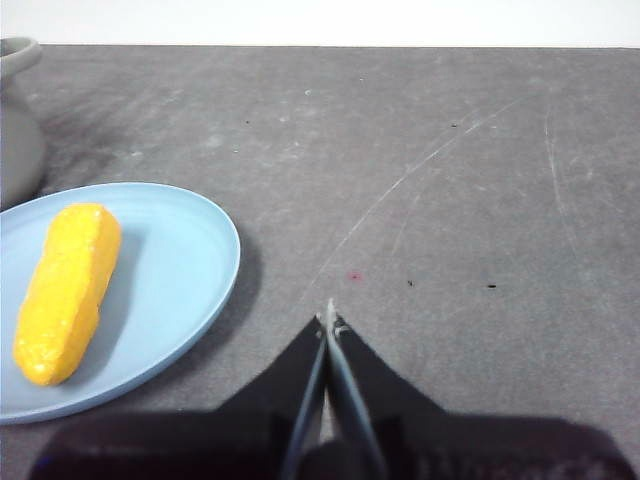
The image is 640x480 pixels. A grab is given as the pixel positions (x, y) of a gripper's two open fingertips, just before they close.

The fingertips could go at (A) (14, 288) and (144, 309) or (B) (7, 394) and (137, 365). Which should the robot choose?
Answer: A

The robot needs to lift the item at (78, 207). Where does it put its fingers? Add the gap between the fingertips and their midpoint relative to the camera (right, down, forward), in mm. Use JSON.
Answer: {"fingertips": [[2, 307], [150, 281]], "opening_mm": 83, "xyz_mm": [-151, 34, 273]}

